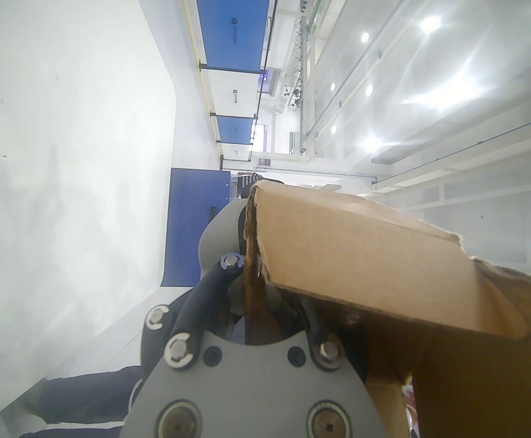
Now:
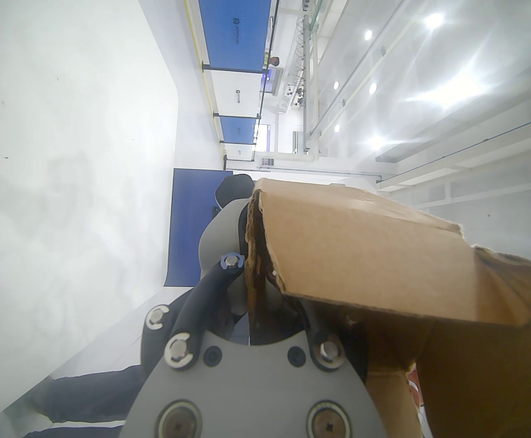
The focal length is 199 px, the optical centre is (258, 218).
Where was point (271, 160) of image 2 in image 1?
[268, 160]
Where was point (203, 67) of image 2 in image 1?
[200, 66]
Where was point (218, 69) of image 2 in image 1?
[215, 69]
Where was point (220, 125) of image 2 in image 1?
[216, 125]
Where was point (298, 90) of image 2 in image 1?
[295, 91]
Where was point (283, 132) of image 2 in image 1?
[280, 133]
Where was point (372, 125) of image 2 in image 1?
[368, 127]
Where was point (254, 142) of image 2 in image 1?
[251, 142]
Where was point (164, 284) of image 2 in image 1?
[161, 284]
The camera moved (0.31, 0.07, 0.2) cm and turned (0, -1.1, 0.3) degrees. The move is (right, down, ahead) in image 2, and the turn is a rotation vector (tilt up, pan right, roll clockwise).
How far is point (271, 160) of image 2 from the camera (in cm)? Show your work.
Same point in image 1: (268, 160)
Lens distortion: small
Corrected for the turn = (268, 160) rotated by (0, 1.1, -0.3) degrees = (272, 160)
Disparity in x = 272 - 271 = 1 px, too small to triangulate
Depth by eye ≈ 610.9 cm
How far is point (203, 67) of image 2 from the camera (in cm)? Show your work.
Same point in image 1: (200, 66)
Lens distortion: too large to triangulate
Depth by eye ≈ 314.6 cm
